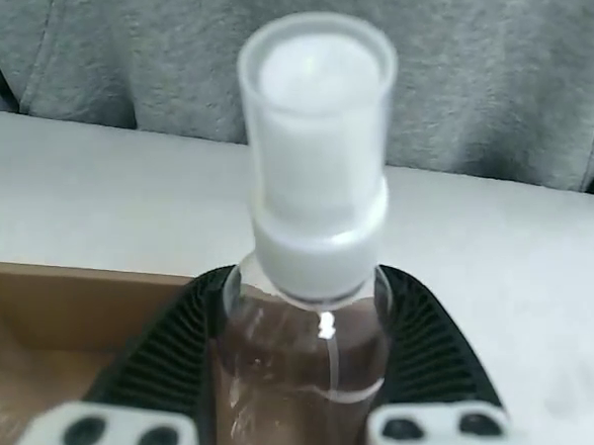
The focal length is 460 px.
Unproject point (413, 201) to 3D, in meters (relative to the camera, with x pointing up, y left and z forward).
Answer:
(0.013, -0.071, 0.275)

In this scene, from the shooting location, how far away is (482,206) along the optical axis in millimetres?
273

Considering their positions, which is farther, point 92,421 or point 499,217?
point 499,217

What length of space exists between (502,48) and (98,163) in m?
0.231

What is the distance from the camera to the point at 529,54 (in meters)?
0.209

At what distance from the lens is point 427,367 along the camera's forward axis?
0.292 ft

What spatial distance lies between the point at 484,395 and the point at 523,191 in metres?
0.237

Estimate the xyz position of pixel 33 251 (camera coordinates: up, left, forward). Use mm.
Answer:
(-14, 130, 233)

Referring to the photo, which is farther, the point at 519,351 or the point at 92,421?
the point at 519,351

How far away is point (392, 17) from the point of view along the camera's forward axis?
213 millimetres

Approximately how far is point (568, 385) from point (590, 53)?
0.493 feet

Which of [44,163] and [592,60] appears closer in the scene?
[592,60]

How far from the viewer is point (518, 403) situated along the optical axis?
19.5 centimetres

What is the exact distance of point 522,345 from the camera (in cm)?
21.5

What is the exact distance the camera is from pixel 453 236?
0.259 m

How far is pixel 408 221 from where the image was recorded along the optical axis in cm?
26.5

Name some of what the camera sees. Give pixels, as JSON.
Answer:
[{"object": "capped bottle", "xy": [308, 230]}]

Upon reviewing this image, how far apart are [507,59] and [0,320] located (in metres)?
0.246
